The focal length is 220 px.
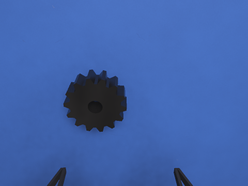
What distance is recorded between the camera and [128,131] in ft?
0.653

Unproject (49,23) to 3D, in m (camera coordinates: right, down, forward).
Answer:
(-0.052, -0.048, 0.152)

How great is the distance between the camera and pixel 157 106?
0.610 feet

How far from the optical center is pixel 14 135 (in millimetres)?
201

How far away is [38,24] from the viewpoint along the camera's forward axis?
5.99 inches

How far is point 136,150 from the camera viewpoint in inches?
8.27

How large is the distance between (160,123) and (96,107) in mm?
59

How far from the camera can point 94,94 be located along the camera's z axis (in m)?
0.161

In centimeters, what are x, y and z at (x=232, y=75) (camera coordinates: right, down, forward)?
(8.4, -1.4, 17.2)

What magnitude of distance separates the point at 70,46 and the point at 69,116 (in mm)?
53

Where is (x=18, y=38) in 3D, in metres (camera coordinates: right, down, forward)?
(-0.076, -0.039, 0.157)

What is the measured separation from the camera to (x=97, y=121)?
0.173 meters

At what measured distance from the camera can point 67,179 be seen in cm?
23.1

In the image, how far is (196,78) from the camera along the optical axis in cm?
17.4

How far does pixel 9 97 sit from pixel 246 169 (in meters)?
0.233

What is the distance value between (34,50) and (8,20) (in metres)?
0.025
